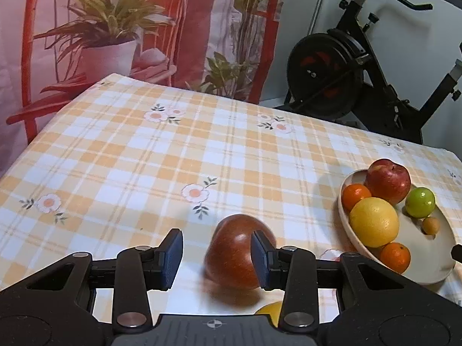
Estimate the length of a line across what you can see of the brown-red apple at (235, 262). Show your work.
Physical size ≈ 6.3 cm
Endpoints: (225, 288), (253, 216)
Size in the image = √((253 − 225)² + (288 − 216)²) = 77 px
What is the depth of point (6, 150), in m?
0.467
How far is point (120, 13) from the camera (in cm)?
51.3
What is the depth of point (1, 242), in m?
0.218
